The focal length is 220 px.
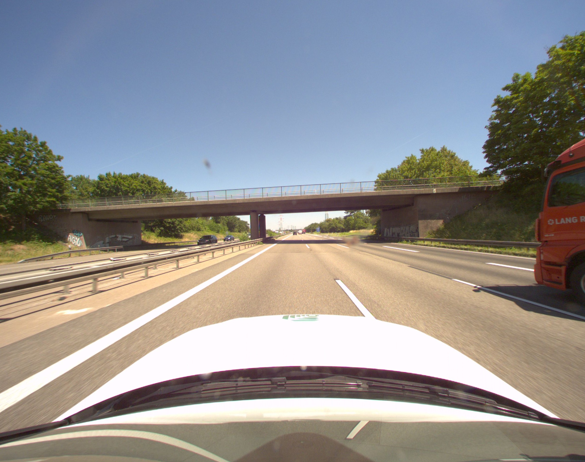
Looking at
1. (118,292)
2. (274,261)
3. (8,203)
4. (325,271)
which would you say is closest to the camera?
(118,292)

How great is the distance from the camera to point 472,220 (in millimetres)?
23097

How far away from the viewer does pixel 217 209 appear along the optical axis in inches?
1257

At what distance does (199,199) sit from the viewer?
3039 cm

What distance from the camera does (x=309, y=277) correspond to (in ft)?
24.6

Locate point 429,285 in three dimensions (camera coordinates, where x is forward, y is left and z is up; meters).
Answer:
(6.19, -3.84, -1.49)

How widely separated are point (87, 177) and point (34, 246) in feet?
132

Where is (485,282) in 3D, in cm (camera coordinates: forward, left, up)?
(645, -568, -149)

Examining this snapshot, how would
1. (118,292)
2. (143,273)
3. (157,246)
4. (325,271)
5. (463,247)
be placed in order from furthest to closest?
(157,246), (463,247), (143,273), (325,271), (118,292)

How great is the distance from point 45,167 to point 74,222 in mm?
7858

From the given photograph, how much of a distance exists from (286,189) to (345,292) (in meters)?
24.2

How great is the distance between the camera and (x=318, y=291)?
5754 millimetres

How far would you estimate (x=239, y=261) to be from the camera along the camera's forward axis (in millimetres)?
12107

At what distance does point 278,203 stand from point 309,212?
9.48m

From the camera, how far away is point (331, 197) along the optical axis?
27.9 metres

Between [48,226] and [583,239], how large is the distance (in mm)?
50599

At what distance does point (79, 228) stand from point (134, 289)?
37.6m

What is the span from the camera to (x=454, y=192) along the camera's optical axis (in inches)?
1043

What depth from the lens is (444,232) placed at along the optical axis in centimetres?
2388

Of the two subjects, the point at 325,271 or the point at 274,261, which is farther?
the point at 274,261

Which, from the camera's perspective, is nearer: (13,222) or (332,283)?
(332,283)

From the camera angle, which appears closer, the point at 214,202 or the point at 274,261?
the point at 274,261

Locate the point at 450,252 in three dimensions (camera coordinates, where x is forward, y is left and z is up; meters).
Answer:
(15.33, -11.00, -1.46)
